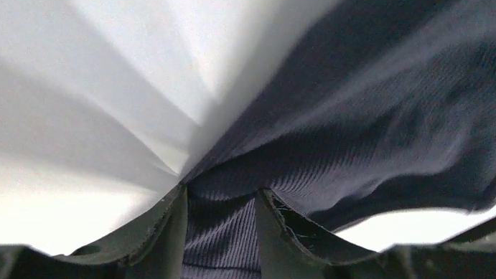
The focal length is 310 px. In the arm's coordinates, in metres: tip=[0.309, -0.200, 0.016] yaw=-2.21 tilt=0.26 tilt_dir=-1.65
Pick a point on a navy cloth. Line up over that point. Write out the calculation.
Navy cloth: pixel (380, 128)
Going straight down, the gripper lands at: (219, 189)
Offset right in the picture ≈ 0.074 m
Offset up in the picture ≈ 0.028 m
Picture right, in the arm's axes = (cos(yaw), sin(yaw)) = (cos(-2.21), sin(-2.21)) = (-0.597, -0.803)
Picture up, in the arm's axes = (-sin(yaw), cos(yaw)) = (0.803, -0.597)
Move = offset right × picture right + offset up × picture up = 0.074 × (-0.597, -0.803) + 0.028 × (0.803, -0.597) = (-0.022, -0.076) m
New position = tip + move = (0.309, -0.200) + (-0.022, -0.076) = (0.287, -0.276) m
Distance to move = √((-0.022)² + (-0.076)²) = 0.079 m
Lined up before moving (within 0.02 m)? 0.079 ≥ 0.02, so no
